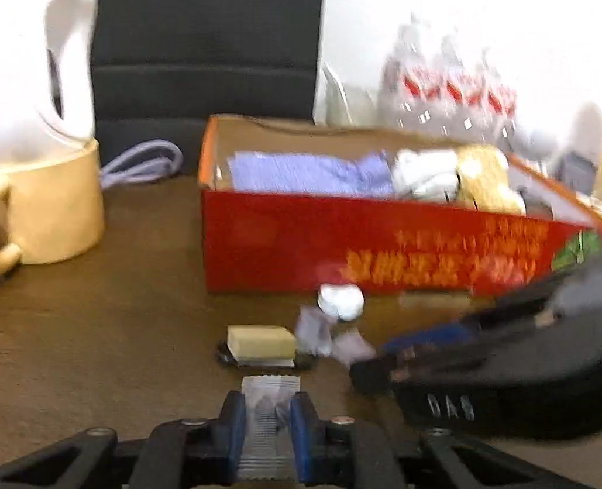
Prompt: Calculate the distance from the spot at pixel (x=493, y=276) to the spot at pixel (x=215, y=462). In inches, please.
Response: Best guess: 10.4 in.

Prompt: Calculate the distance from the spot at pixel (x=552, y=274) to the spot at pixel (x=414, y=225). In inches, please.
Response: Best guess: 3.9 in.

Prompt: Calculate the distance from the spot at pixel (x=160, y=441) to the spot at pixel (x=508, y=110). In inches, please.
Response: Best guess: 23.5 in.

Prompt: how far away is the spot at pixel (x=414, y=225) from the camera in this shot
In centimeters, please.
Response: The spot at pixel (x=414, y=225) sits about 26.3 cm away.

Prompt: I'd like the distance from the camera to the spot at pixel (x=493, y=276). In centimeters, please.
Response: About 29.5 cm.

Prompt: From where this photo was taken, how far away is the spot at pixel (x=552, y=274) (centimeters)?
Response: 17.9 cm from the camera.

